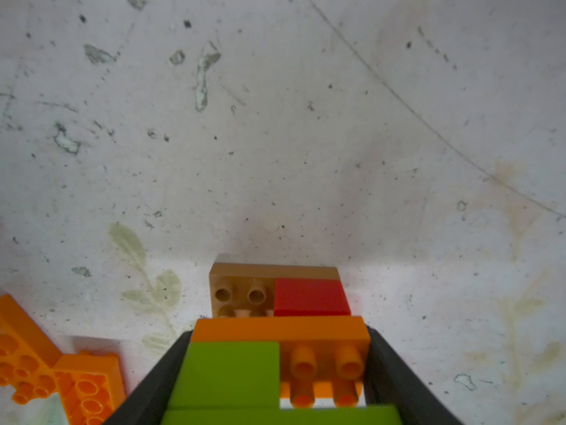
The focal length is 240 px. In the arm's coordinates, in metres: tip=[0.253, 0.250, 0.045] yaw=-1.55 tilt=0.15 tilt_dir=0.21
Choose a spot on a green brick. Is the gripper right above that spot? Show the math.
Green brick: at (229, 375)
Going straight down, the gripper lands at: (278, 343)
Gap right in the picture: about -0.015 m
Gap up in the picture: about 0.009 m, ignoring height (the point only appears below the landing spot because of the viewpoint)
Picture right, in the arm's axes = (cos(yaw), sin(yaw)) = (cos(-1.55), sin(-1.55)) = (0.021, -1.000)
Picture up, in the arm's axes = (-sin(yaw), cos(yaw)) = (1.000, 0.021)
Move = gap right * picture right + gap up * picture up = -0.015 * (0.021, -1.000) + 0.009 * (1.000, 0.021) = (0.009, 0.015) m
Target = tip + move = (0.253, 0.250) + (0.009, 0.015) = (0.262, 0.265) m
Length of the move = sqrt(0.009^2 + 0.015^2) = 0.017 m
Lined up (within 0.02 m)? 0.017 < 0.02, so yes
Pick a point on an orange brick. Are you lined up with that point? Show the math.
Orange brick: at (87, 375)
Going straight down, the gripper lands at: (278, 343)
Gap right in the picture: about -0.111 m
Gap up in the picture: about -0.053 m
Picture right, in the arm's axes = (cos(yaw), sin(yaw)) = (cos(-1.55), sin(-1.55)) = (0.021, -1.000)
Picture up, in the arm's axes = (-sin(yaw), cos(yaw)) = (1.000, 0.021)
Move = gap right * picture right + gap up * picture up = -0.111 * (0.021, -1.000) + (-0.053) * (1.000, 0.021) = (-0.055, 0.110) m
Target = tip + move = (0.253, 0.250) + (-0.055, 0.110) = (0.198, 0.360) m
Length of the move = sqrt((-0.055)^2 + 0.110^2) = 0.123 m
Lined up (within 0.02 m)? 0.123 >= 0.02, so no
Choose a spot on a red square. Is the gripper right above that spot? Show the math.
Red square: at (304, 297)
Going straight down, the gripper lands at: (278, 343)
Gap right in the picture: about 0.011 m
Gap up in the picture: about 0.011 m
Picture right, in the arm's axes = (cos(yaw), sin(yaw)) = (cos(-1.55), sin(-1.55)) = (0.021, -1.000)
Picture up, in the arm's axes = (-sin(yaw), cos(yaw)) = (1.000, 0.021)
Move = gap right * picture right + gap up * picture up = 0.011 * (0.021, -1.000) + 0.011 * (1.000, 0.021) = (0.011, -0.011) m
Target = tip + move = (0.253, 0.250) + (0.011, -0.011) = (0.264, 0.239) m
Length of the move = sqrt(0.011^2 + (-0.011)^2) = 0.016 m
Lined up (within 0.02 m)? 0.016 < 0.02, so yes
